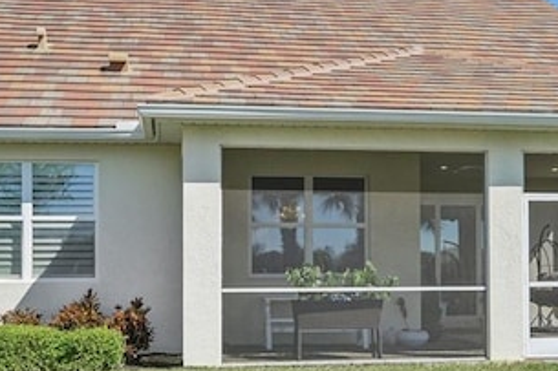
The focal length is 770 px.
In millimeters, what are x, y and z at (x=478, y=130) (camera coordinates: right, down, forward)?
(2710, -740, 10475)

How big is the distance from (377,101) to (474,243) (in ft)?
8.07

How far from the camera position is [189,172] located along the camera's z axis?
10.1 m

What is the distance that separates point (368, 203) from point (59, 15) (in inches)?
304

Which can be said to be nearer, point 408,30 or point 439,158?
point 439,158

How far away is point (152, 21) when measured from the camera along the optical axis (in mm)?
15158

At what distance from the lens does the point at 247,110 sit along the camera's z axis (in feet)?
32.0

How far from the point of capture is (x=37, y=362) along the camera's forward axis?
973 centimetres

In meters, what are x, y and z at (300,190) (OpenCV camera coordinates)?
(0.32, 0.08, 10.94)

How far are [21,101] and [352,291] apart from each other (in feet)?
18.9

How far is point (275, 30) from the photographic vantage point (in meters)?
15.1

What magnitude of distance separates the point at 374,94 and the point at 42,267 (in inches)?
218

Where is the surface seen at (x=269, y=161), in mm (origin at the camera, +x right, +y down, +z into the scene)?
(-120, -318, 10702)

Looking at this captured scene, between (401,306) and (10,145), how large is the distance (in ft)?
20.3

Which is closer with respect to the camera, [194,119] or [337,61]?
[194,119]

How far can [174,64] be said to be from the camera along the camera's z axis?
534 inches

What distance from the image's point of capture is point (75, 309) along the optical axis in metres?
11.0

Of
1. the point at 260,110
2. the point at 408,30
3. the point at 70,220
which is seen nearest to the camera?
the point at 260,110

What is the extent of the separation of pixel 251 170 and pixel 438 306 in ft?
10.6

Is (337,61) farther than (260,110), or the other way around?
(337,61)

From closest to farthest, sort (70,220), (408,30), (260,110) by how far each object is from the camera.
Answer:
(260,110) < (70,220) < (408,30)

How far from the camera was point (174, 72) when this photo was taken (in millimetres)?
13302

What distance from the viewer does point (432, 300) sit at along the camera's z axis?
1065cm
